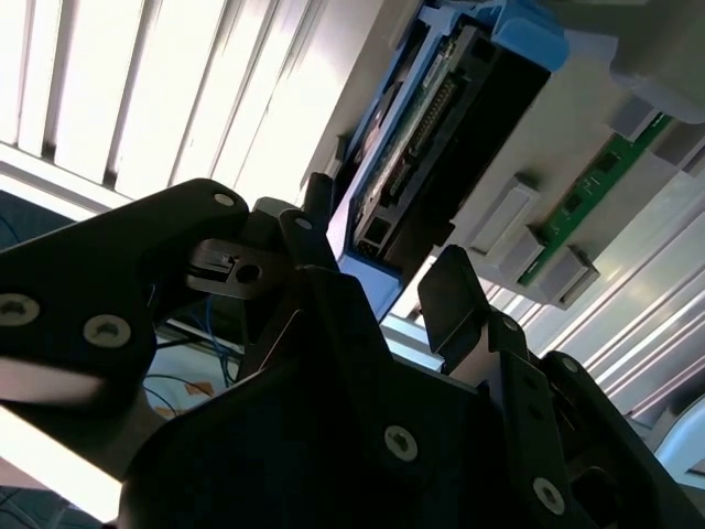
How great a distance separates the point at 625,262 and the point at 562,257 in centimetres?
5.5

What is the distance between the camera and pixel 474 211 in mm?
285

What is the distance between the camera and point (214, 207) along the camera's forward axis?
3.96 inches

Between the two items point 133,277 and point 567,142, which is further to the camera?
point 567,142

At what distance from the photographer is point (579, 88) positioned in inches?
9.57

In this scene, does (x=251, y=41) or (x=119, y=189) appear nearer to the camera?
(x=251, y=41)

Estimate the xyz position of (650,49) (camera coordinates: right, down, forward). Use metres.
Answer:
(0.078, -0.055, 0.112)

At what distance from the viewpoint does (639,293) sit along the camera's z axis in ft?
1.072

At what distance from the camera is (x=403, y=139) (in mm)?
126

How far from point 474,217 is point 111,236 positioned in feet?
0.798

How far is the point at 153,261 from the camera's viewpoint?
8.3cm

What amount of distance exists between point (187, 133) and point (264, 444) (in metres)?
0.252

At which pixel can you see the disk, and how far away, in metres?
[412, 144], 0.118 metres

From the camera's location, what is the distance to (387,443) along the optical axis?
63mm

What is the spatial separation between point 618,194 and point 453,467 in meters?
0.270

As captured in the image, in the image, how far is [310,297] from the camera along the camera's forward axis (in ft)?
0.286

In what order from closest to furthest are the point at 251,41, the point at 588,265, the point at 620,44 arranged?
1. the point at 620,44
2. the point at 251,41
3. the point at 588,265

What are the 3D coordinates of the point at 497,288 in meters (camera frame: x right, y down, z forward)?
(0.110, 0.019, 0.328)
